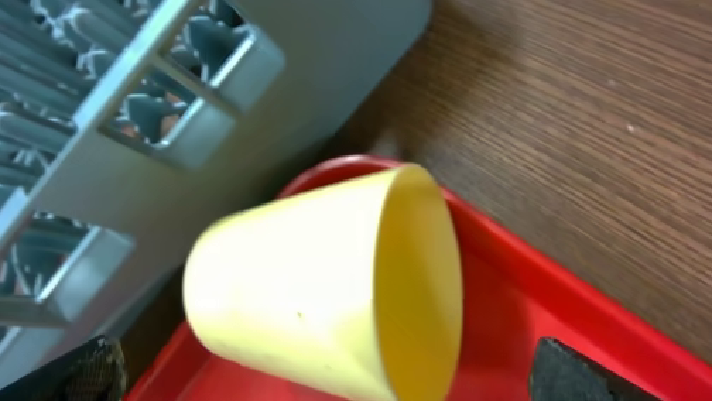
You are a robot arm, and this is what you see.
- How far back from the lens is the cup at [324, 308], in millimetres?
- ~124 mm
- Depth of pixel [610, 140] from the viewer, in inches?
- ~7.0 in
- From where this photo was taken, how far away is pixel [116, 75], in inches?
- ~5.5 in
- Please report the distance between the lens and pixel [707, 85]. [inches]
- ~6.7 in
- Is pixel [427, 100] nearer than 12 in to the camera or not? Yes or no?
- yes
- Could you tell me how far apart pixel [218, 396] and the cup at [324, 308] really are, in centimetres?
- ~11.9 cm
